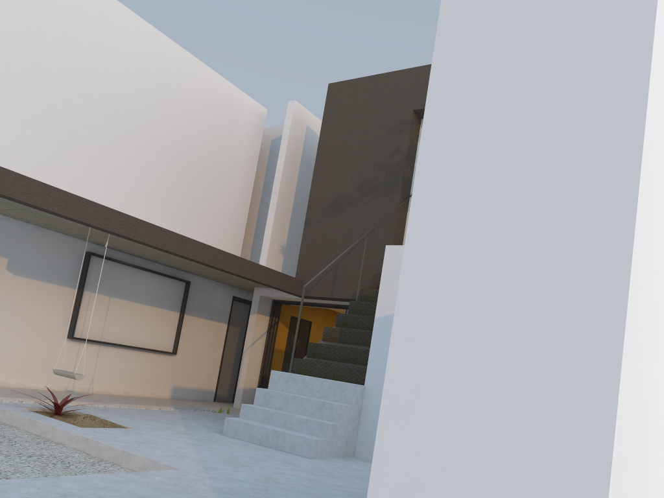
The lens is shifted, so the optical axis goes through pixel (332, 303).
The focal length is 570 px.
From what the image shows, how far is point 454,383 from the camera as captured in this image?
1226 millimetres

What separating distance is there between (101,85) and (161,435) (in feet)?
18.8

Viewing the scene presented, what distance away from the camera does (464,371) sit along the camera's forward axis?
4.00 ft

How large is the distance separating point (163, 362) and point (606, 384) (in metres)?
9.26

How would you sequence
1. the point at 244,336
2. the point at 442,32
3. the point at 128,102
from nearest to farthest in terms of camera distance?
the point at 442,32, the point at 128,102, the point at 244,336

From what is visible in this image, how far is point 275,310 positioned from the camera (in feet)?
34.8

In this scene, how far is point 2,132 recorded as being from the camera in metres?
7.33

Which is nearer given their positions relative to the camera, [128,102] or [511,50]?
[511,50]

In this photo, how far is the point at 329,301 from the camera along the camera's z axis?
31.5ft

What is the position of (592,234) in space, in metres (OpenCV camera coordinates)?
(0.51, -0.14, 1.13)

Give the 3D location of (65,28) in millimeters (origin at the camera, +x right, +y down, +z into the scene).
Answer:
(-3678, -3799, 7911)

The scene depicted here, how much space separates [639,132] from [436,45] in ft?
1.80

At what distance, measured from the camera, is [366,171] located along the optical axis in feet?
30.0

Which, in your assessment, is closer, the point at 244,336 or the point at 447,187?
the point at 447,187

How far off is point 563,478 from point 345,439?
15.6 feet

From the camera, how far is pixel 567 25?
1242 millimetres

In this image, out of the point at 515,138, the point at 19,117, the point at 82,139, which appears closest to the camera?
the point at 515,138

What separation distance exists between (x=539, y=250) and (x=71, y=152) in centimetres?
829

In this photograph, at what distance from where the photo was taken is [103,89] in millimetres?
8431

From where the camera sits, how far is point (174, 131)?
953 centimetres

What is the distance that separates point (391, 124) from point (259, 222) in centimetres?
387

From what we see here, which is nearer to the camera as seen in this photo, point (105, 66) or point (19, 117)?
point (19, 117)

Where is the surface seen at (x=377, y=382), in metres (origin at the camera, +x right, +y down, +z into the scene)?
(0.47, 0.81, 5.89)
